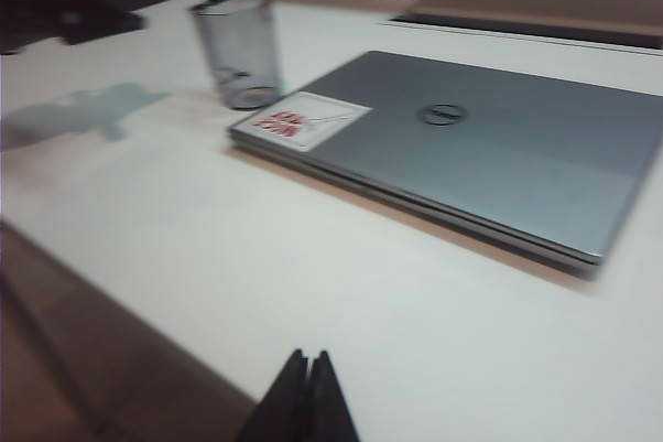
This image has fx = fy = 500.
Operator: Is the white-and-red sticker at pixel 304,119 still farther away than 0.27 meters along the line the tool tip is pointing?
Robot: yes
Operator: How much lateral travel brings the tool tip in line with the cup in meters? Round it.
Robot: left 0.12 meters
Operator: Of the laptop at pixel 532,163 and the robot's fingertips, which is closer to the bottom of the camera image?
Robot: the robot's fingertips
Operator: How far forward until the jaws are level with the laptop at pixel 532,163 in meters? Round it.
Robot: about 0.25 meters
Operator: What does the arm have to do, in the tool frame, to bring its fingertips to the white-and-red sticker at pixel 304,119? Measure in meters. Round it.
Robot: left 0.05 meters, down 0.11 meters and forward 0.35 meters
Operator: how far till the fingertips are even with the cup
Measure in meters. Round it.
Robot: about 0.42 meters
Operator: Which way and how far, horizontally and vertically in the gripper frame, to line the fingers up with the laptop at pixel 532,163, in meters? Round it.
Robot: right 0.13 meters and down 0.10 meters
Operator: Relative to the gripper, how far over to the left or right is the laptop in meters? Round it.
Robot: right 0.13 meters
